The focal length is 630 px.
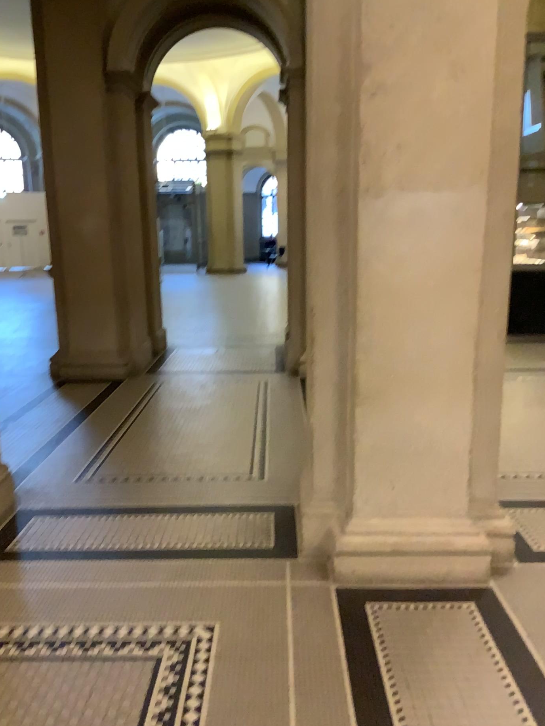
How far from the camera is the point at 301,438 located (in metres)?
4.68

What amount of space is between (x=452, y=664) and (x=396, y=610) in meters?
0.37

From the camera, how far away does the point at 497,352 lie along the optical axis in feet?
9.76

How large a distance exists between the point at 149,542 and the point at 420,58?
258 centimetres

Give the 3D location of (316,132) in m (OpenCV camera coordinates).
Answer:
(0.19, -1.02, 2.79)

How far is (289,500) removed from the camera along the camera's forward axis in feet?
12.4

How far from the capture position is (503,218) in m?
2.84

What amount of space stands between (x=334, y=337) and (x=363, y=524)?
2.89 feet

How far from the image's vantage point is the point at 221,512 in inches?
141

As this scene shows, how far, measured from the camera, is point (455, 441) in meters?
2.87

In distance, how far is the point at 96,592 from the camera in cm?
283

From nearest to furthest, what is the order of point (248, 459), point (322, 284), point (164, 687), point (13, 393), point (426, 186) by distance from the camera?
point (164, 687) → point (426, 186) → point (322, 284) → point (248, 459) → point (13, 393)

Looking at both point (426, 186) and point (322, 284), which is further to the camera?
point (322, 284)

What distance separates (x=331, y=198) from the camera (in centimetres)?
273

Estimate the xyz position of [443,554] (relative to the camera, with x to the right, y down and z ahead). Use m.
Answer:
(0.79, 0.88, 2.92)

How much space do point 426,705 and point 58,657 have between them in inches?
53.6

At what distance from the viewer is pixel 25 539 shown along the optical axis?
331cm

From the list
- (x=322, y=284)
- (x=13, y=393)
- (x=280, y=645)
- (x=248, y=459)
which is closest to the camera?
(x=280, y=645)

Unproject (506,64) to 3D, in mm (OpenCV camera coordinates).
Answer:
(970, -1239, 2615)

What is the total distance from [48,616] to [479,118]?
8.99 ft

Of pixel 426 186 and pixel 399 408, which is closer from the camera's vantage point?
pixel 426 186

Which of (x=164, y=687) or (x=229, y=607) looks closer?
(x=164, y=687)

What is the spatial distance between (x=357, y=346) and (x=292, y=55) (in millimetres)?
1358
